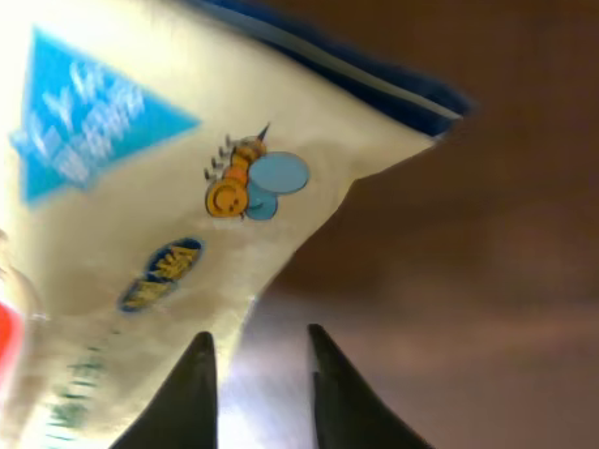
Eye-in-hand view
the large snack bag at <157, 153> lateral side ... Left
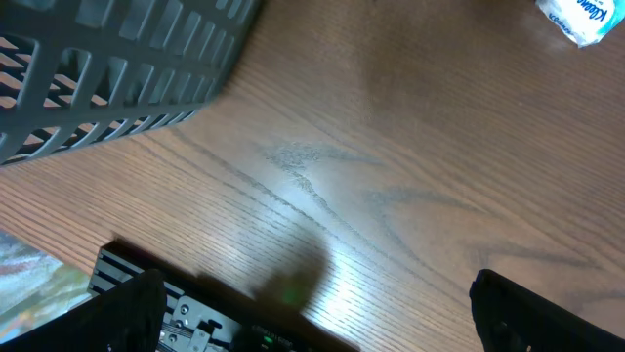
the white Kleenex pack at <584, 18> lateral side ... Right
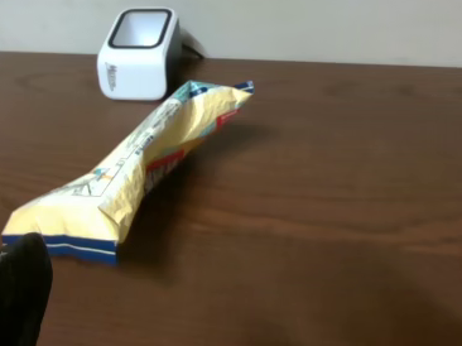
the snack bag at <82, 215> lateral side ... Left
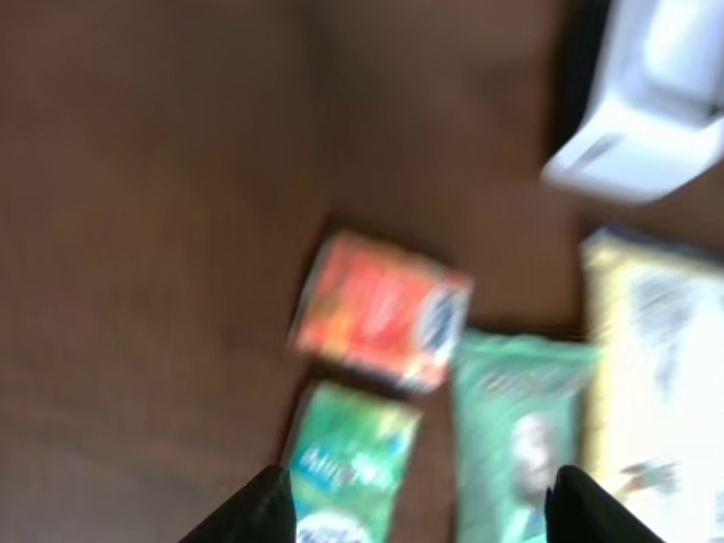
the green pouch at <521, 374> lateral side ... Right
